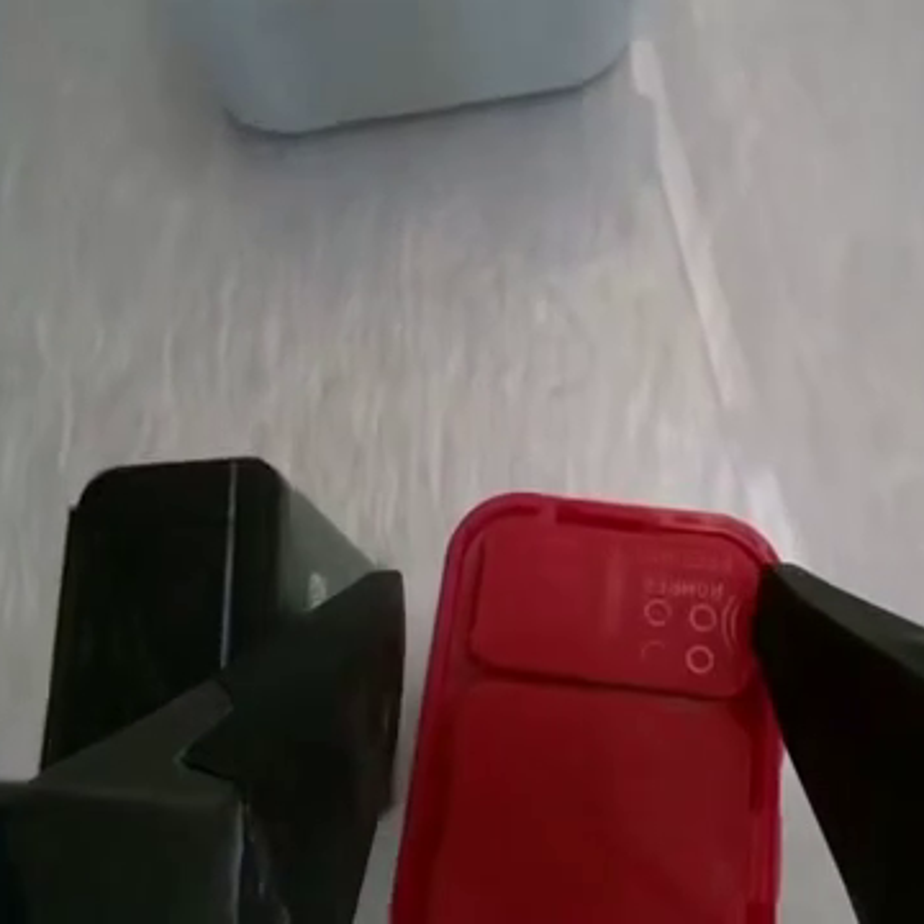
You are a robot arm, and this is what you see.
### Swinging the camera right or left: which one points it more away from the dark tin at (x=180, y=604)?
right

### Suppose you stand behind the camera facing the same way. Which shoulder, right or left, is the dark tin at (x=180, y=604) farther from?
right

